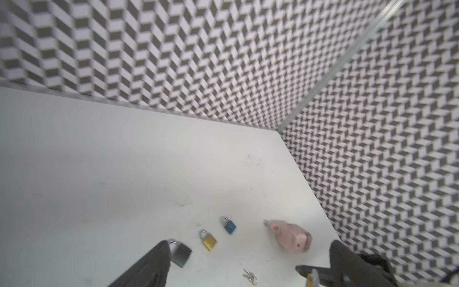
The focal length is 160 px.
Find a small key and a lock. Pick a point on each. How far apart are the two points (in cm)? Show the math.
Small key: pixel (249, 275), depth: about 37.5 cm
Lock: pixel (209, 241), depth: about 35.6 cm
Difference in the image plane: about 12.1 cm
Depth difference = 37.5 - 35.6 = 1.9 cm
Straight-line distance = sqrt(difference in the image plane^2 + depth difference^2) = sqrt(12.1^2 + 1.9^2) = 12.2 cm
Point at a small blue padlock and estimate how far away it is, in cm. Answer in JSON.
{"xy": [230, 226], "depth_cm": 40.5}
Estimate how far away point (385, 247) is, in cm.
63.3
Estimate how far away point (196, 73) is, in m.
0.483
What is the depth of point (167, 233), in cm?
32.7
